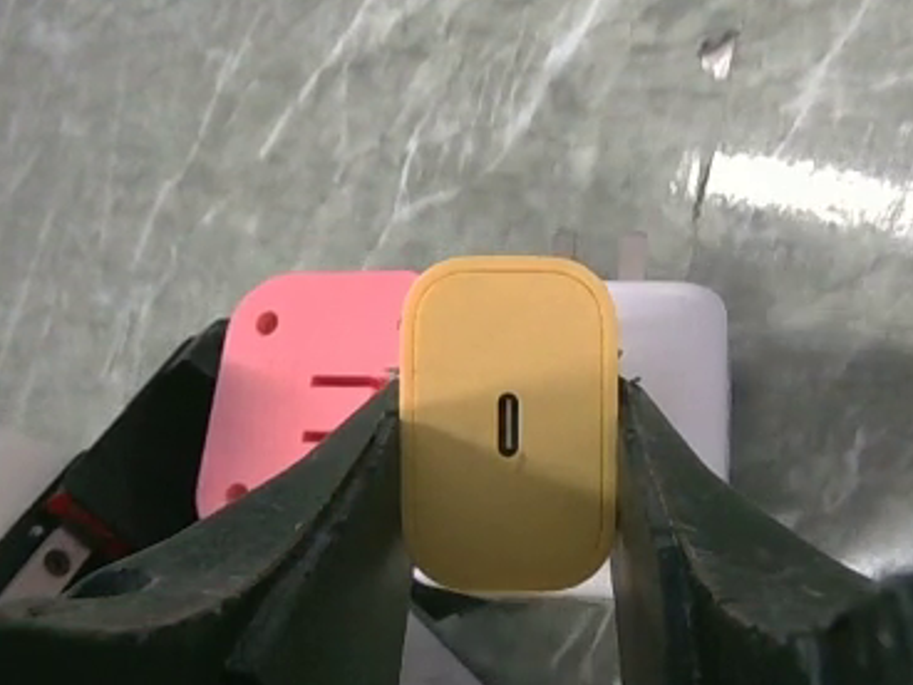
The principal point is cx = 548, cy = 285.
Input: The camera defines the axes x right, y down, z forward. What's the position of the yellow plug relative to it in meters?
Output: (-0.005, 0.007, 0.124)
